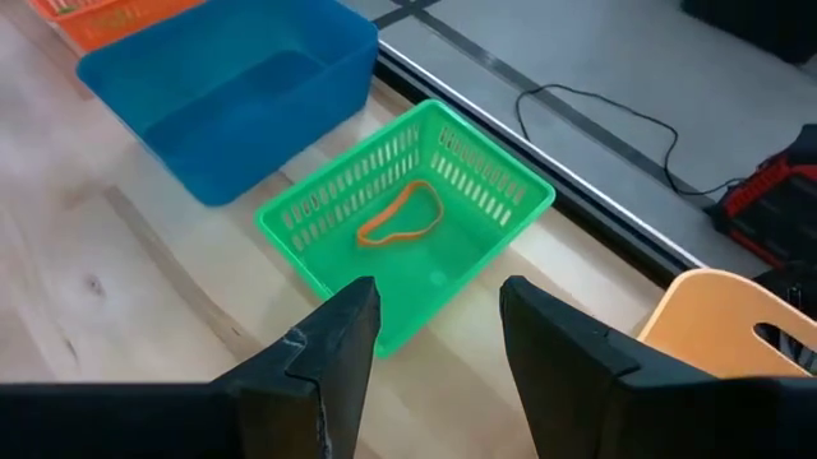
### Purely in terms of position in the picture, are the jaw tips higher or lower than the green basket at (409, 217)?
Lower.

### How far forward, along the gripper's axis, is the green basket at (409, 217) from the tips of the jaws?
Approximately 7.6 in.

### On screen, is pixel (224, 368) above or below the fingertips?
Below.

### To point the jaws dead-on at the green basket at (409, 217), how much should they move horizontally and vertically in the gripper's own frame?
0.4 in left; 1.8 in down.

